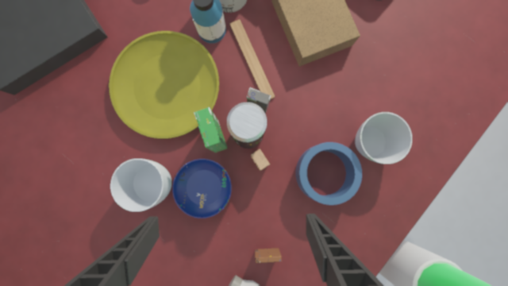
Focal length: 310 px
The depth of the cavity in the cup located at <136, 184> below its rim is 7.0 cm.
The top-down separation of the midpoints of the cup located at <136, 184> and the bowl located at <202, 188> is 8.9 cm.
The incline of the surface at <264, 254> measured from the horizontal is 88°.
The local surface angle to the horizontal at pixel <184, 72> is 0°.
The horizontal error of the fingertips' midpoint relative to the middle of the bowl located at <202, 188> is 7.4 cm.
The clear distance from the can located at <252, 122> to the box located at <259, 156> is 0.9 cm.
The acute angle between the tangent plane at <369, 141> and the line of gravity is 90°.
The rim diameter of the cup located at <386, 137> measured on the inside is 7.6 cm.
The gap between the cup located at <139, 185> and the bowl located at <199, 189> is 0.4 cm.
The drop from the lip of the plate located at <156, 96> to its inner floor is 1.7 cm.
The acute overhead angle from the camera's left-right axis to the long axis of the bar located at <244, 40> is 66°.
